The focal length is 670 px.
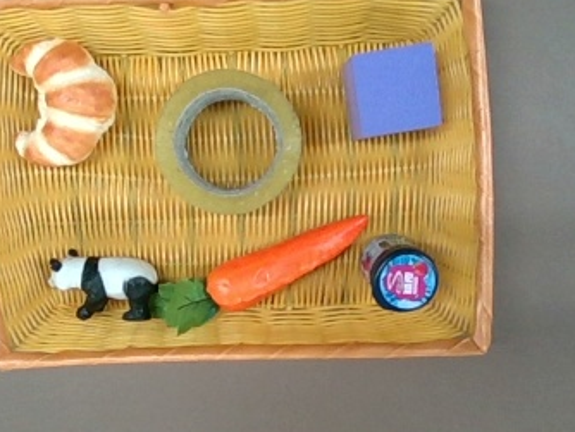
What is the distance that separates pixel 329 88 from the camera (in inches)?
22.14

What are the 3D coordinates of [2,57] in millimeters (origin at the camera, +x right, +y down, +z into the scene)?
(-227, -126, 531)

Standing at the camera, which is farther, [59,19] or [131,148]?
[131,148]

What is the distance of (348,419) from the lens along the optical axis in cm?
58.3

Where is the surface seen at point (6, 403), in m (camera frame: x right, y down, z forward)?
(-0.251, 0.167, 0.575)

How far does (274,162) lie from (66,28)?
0.634 feet

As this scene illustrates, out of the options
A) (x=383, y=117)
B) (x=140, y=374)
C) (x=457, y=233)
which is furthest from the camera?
(x=140, y=374)

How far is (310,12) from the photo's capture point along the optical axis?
20.48 inches

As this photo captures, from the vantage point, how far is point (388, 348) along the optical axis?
514 millimetres

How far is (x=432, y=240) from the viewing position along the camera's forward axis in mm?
560

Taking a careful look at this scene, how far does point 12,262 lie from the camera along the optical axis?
1.749 feet

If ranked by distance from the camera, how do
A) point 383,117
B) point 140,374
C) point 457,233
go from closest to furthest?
point 383,117, point 457,233, point 140,374

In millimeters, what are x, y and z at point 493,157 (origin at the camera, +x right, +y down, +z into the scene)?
(173, -48, 572)

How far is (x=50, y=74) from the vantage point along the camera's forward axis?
1.678ft

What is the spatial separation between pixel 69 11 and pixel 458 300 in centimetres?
37.4

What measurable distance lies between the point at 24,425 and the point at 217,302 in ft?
0.712

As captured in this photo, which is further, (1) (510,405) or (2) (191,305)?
(1) (510,405)

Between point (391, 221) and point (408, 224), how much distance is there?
15 millimetres

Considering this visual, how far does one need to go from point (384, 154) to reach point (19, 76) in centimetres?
30.7

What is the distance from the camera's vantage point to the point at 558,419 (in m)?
0.588

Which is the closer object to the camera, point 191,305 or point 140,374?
point 191,305

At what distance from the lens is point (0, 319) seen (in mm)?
519

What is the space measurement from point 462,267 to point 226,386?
0.226 m
